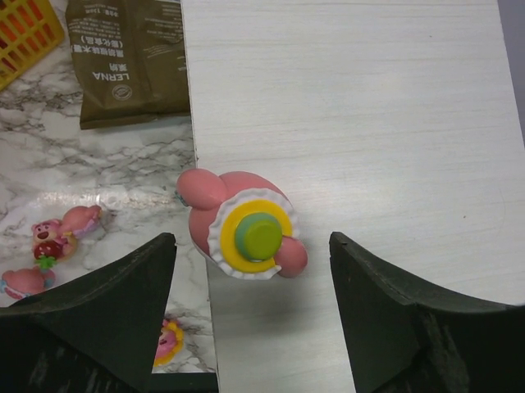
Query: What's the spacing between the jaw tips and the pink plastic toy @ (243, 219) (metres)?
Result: 0.045 m
